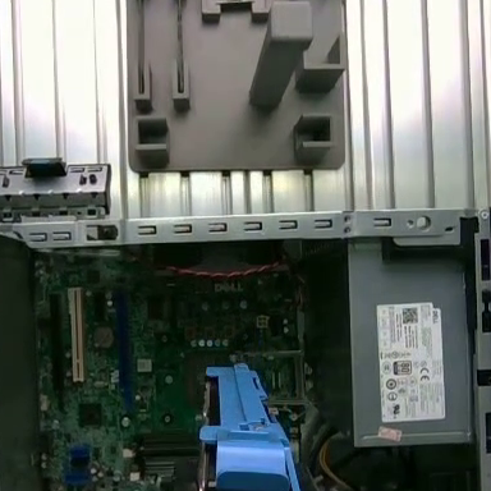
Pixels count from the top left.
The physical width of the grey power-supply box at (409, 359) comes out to three inches.
